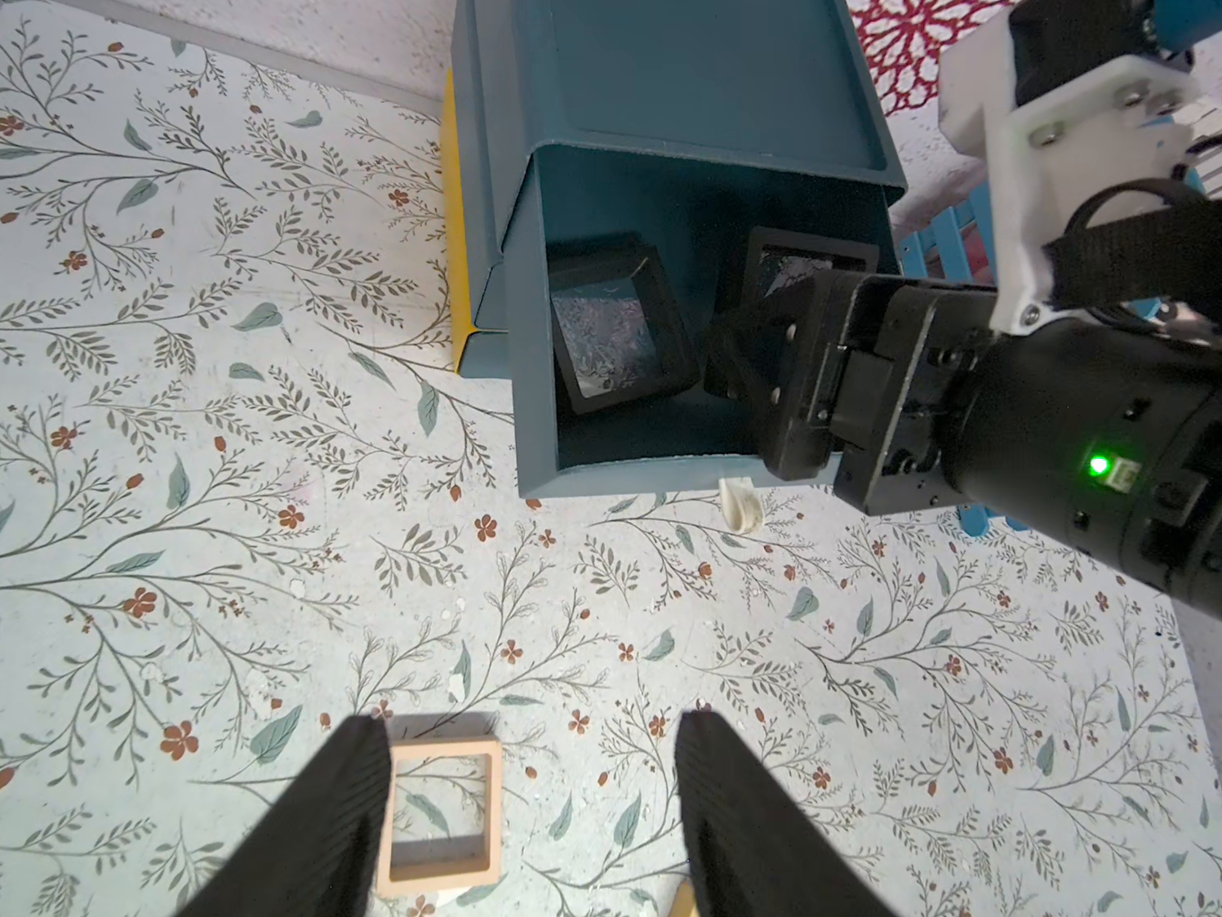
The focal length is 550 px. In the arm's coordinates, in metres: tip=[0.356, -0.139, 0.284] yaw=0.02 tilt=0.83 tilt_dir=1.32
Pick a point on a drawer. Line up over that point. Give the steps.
Drawer: at (682, 55)
Going straight down, the gripper lands at: (426, 659)
Gap right in the image: about 0.082 m
Gap up in the image: about 0.247 m
Image right, in the arm's axes = (cos(yaw), sin(yaw)) = (cos(0.02), sin(0.02)) = (1.000, 0.020)
Image up, in the arm's axes = (-sin(yaw), cos(yaw)) = (-0.020, 1.000)
Move = gap right * image right + gap up * image up = 0.082 * (1.000, 0.020) + 0.247 * (-0.020, 1.000) = (0.077, 0.249) m
Goal = tip + move = (0.356, -0.139) + (0.077, 0.249) = (0.433, 0.110) m
Distance to move = sqrt(0.077^2 + 0.249^2) = 0.261 m
Lined up to begin with (within 0.02 m)? 0.261 >= 0.02, so no
